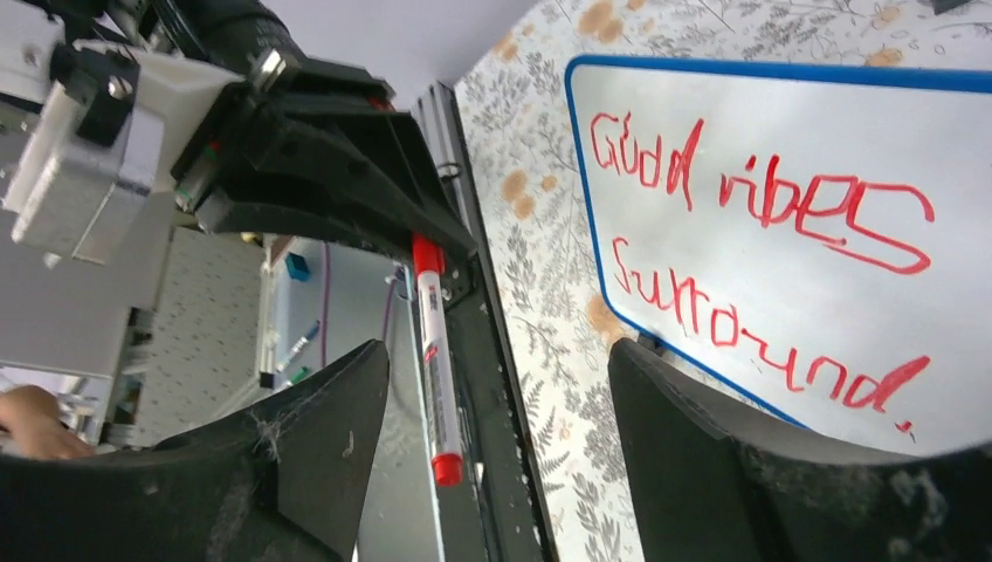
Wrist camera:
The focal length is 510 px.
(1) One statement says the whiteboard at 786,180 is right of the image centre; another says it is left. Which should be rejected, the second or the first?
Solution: the second
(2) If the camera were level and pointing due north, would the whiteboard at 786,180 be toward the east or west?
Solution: east
